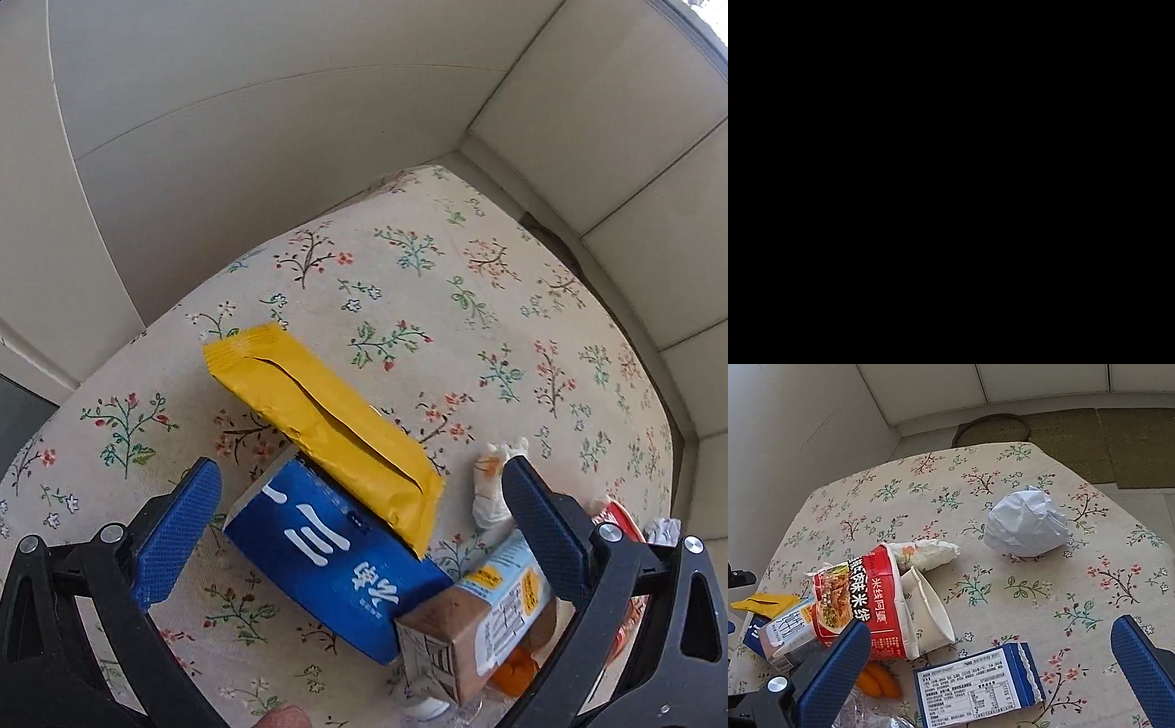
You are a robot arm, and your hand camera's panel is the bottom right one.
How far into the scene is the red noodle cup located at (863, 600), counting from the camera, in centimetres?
I'd estimate 24.2 centimetres.

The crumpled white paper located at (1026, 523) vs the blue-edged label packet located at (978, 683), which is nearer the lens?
It's the blue-edged label packet.

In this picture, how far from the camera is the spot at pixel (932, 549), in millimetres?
It's about 308 millimetres away.

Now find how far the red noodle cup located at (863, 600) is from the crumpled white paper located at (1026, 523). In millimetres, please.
My estimate is 158 millimetres.

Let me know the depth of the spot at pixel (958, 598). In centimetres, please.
30.0 centimetres or so.

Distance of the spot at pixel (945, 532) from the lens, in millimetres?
Estimated at 353 millimetres.

